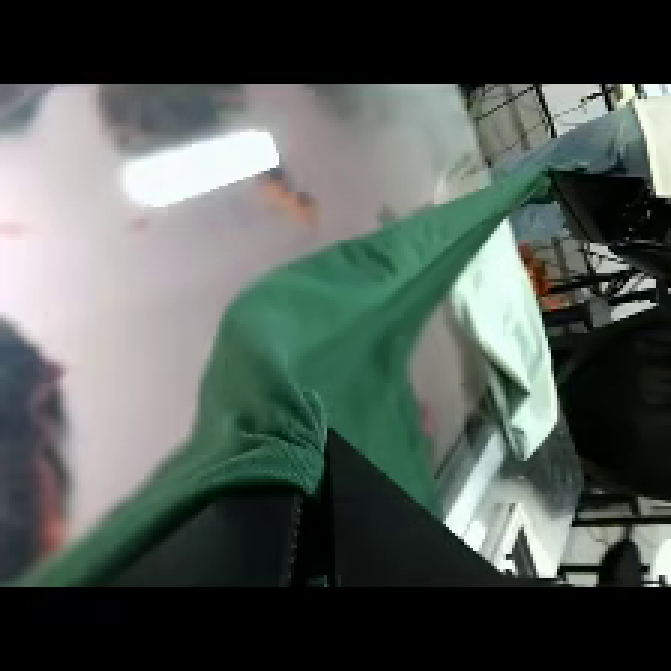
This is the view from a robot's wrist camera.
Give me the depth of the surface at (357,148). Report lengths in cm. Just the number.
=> 80.9
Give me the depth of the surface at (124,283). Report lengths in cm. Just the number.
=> 49.7
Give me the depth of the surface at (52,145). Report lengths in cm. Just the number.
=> 47.0
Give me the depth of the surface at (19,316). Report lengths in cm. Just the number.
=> 42.5
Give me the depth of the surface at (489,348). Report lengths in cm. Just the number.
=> 95.7
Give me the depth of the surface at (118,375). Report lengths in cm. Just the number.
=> 47.5
